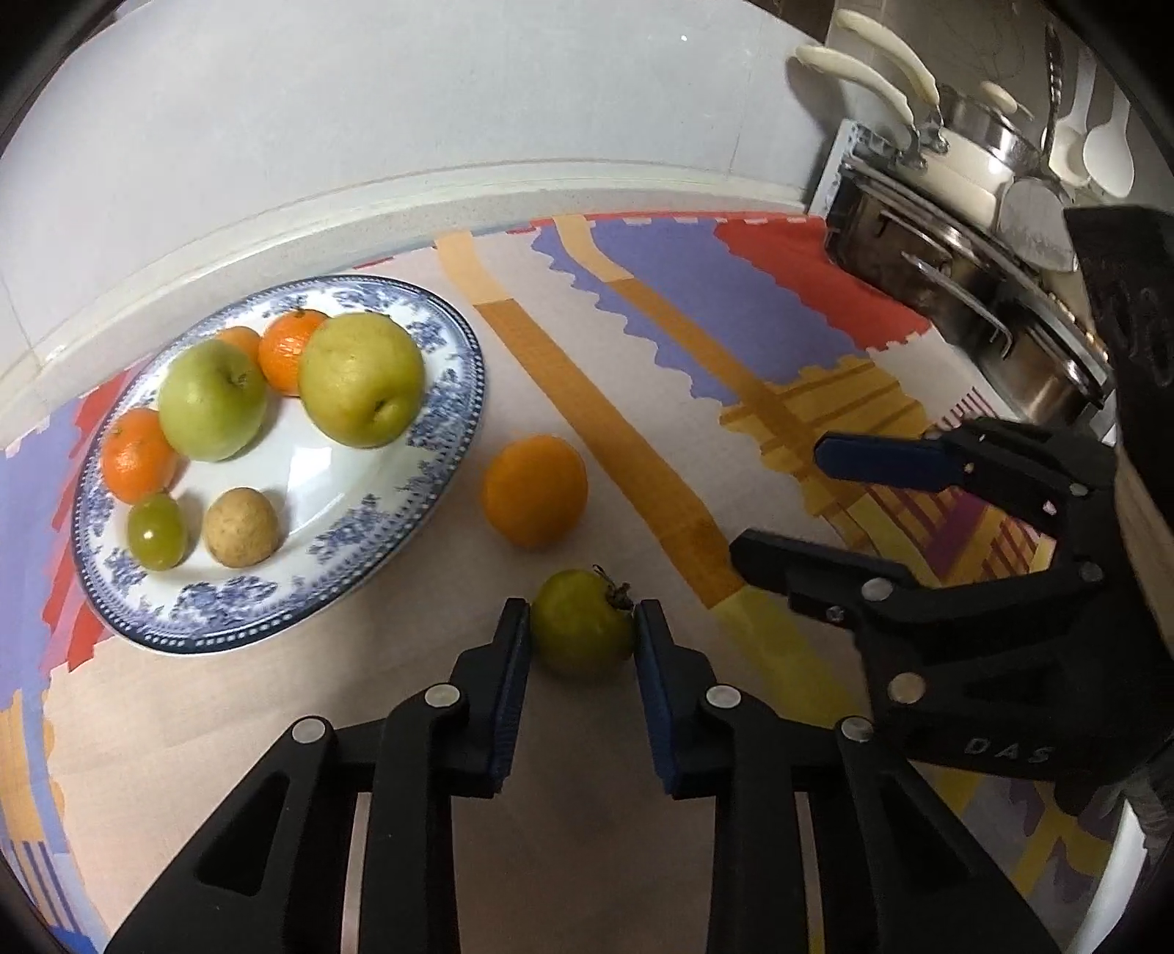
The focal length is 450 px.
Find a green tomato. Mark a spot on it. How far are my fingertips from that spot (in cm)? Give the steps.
Where the fingertips would meet: pixel (580, 616), depth: about 13.1 cm
Green tomato: pixel (580, 621), depth: about 11.0 cm
Forward = object depth - fingertip depth = 11.0 - 13.1 = -2.1 cm
Right of the fingertips: about 0.0 cm
Down from the fingertips: about -0.4 cm
Total distance = sqrt(forward^2 + right^2 + down^2) = sqrt((-2.1)^2 + 0.0^2 + (-0.4)^2) = 2.1 cm
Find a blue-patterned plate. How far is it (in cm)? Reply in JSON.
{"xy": [352, 505], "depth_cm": 14.0}
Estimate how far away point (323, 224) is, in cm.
20.4
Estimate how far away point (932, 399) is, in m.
0.255
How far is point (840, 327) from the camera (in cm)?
28.6
